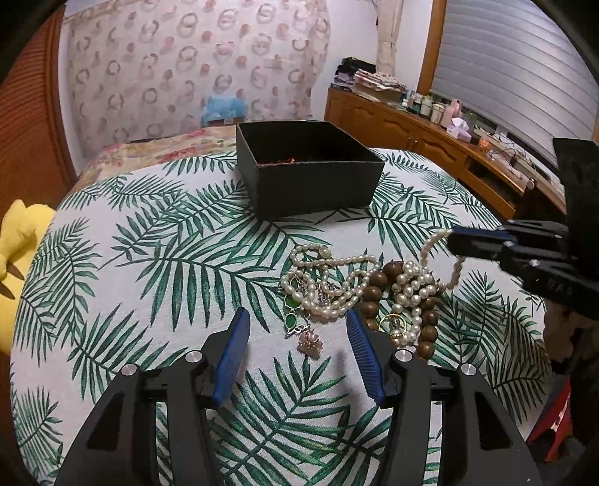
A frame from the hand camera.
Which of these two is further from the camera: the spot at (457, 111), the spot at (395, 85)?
The spot at (395, 85).
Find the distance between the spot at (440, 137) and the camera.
1026mm.
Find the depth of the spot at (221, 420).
98mm.
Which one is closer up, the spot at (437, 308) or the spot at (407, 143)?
The spot at (437, 308).
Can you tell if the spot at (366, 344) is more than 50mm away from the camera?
Yes.
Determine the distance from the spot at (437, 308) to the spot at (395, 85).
1848mm.
